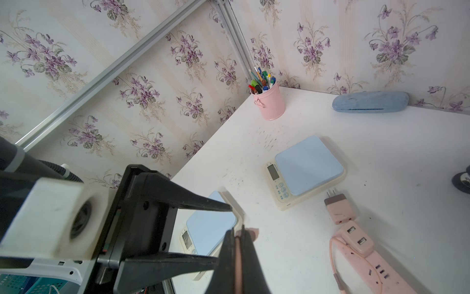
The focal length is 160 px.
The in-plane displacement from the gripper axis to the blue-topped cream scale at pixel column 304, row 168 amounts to 164 mm right and 138 mm down.
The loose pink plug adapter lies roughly 316 mm from the fingertips.
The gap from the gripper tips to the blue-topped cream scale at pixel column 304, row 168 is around 351 mm.
